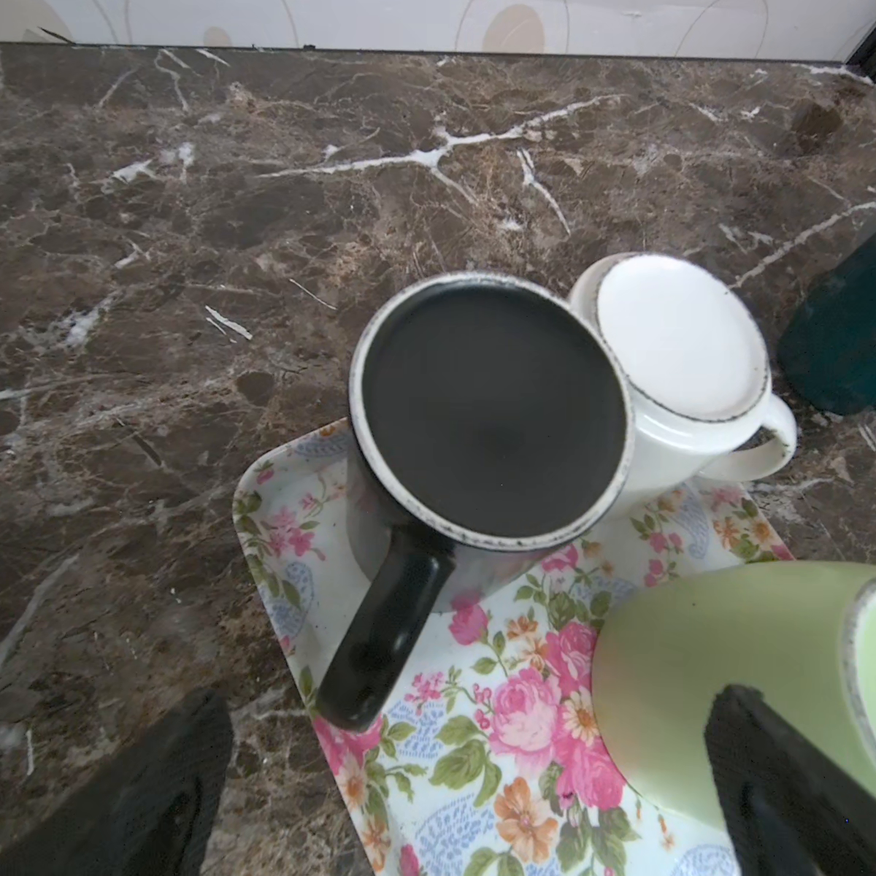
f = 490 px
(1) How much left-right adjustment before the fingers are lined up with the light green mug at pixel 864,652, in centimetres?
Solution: For the light green mug at pixel 864,652: 9.6 cm right.
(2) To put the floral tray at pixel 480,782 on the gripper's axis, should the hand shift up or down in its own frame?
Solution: To aim directly at the floral tray at pixel 480,782, the end effector must shift, in its own frame, down.
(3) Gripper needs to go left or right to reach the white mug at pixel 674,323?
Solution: That's right.
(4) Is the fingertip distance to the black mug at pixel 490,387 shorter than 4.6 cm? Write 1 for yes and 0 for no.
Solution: 0
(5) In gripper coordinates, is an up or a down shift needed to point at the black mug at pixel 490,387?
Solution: To aim directly at the black mug at pixel 490,387, the end effector must shift, in its own frame, up.
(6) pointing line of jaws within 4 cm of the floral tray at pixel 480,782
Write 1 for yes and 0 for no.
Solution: 0
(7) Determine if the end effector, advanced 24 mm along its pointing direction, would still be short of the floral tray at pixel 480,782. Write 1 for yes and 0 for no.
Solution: 1
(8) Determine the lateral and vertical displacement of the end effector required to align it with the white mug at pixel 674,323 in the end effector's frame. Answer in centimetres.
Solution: In the gripper's own frame, pointing the fingers straight at the white mug at pixel 674,323 calls for a shift of 7.5 cm right and 4.2 cm up.
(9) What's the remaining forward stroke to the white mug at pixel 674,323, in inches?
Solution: I'd say 4.5 in.
